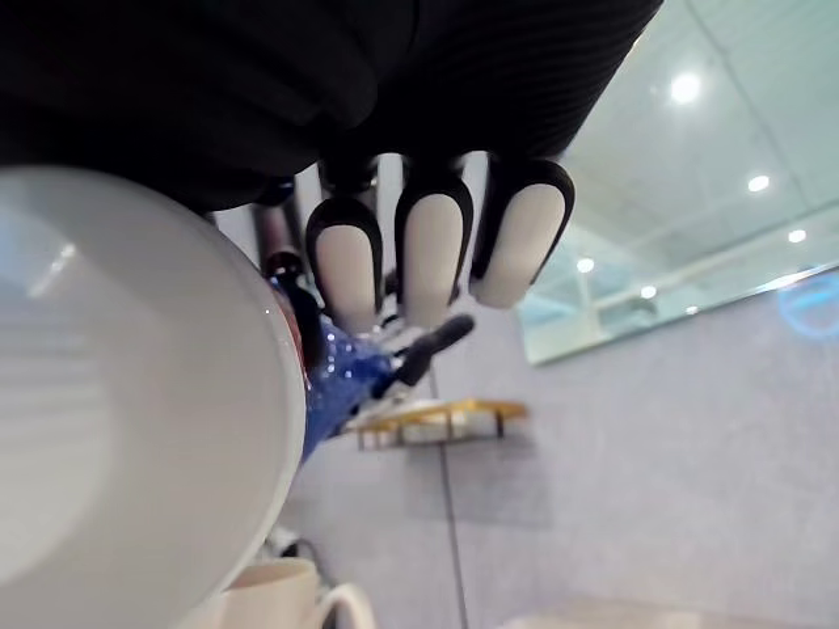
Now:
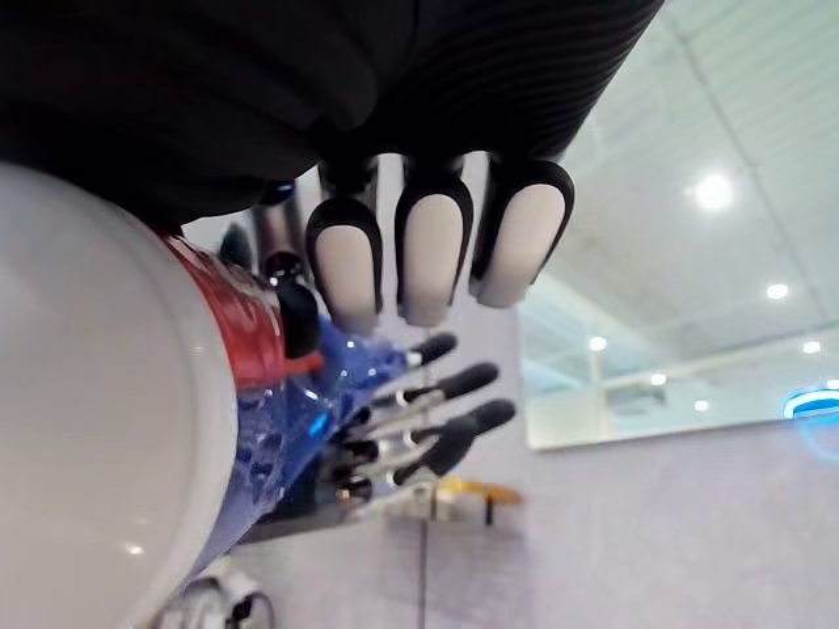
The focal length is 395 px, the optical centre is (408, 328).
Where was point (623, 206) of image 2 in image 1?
[600, 118]
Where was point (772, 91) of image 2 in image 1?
out of view
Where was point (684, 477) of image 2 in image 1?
[673, 369]
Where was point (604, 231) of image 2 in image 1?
[584, 147]
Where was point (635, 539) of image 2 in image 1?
[632, 429]
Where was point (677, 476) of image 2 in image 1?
[666, 369]
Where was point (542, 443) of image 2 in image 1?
[540, 356]
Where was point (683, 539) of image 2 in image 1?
[675, 422]
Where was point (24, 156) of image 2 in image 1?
on the gripper
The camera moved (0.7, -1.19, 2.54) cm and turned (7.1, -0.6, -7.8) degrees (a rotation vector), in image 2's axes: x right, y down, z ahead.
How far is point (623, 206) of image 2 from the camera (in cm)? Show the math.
Same point in image 1: (600, 118)
Lens distortion: small
Corrected for the turn = (600, 118) rotated by (-7.1, 0.6, 7.8) degrees = (617, 202)
Parallax in x = 617 - 623 = -6 px, too small to triangulate
Depth: about 54.6 cm
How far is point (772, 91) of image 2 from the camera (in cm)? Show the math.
Same point in image 1: out of view, so can't triangulate
Depth: about 44.6 cm
